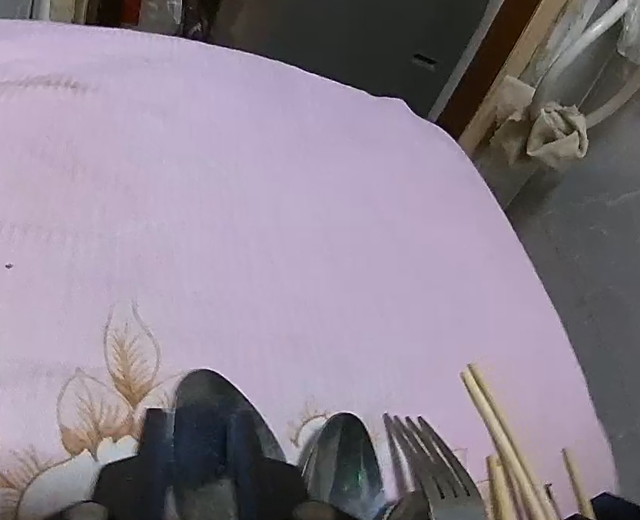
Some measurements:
The point at 77,455 is at a depth of 10.6 cm.
The point at 476,77 appears at a camera distance of 80.6 cm.
The estimated depth of the point at 255,282 from the camera is 18.0 cm.
The estimated depth of the point at 149,377 from the camera is 13.4 cm.
